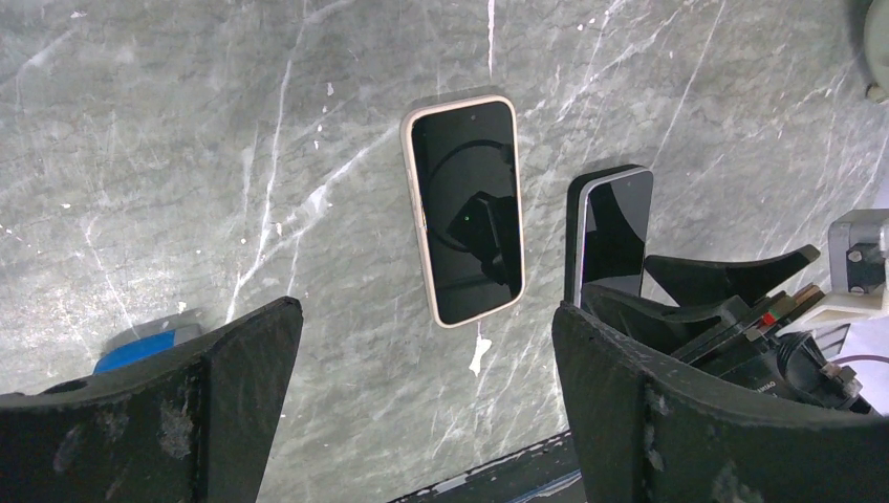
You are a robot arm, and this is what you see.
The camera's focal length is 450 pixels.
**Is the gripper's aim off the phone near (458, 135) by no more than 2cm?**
no

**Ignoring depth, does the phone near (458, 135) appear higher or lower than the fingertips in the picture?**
higher

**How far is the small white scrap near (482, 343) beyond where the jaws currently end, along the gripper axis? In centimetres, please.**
9.2

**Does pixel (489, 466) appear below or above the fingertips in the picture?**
below

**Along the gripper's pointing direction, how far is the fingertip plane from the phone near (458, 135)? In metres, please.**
0.150

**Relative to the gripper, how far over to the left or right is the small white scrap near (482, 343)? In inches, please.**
right: 1.4

